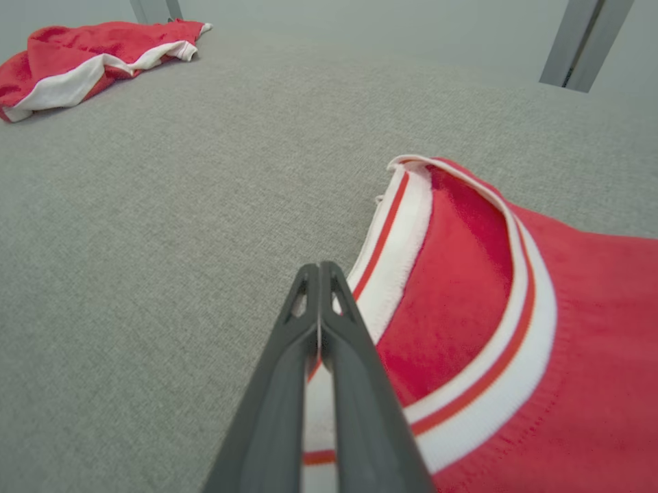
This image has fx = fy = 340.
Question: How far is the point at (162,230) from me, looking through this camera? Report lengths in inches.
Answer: 7.8

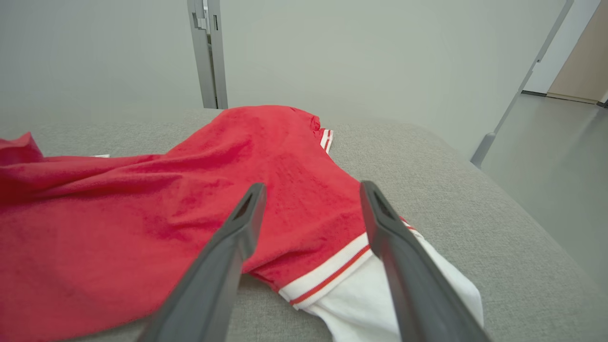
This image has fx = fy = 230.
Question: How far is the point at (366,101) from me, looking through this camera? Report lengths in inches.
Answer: 30.0

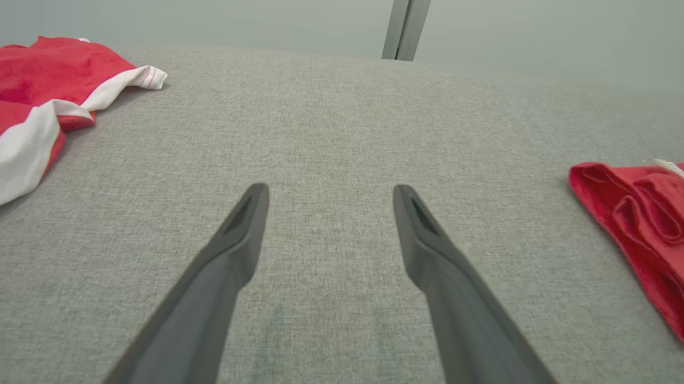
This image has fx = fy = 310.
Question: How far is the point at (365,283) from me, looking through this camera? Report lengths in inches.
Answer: 6.4

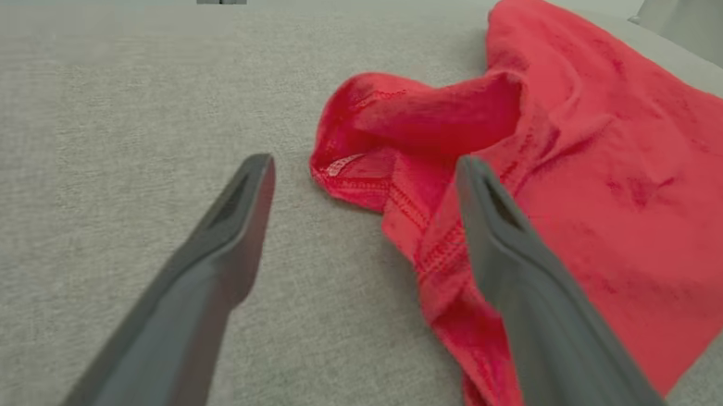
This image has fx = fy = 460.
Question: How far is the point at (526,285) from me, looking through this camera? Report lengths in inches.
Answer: 3.0

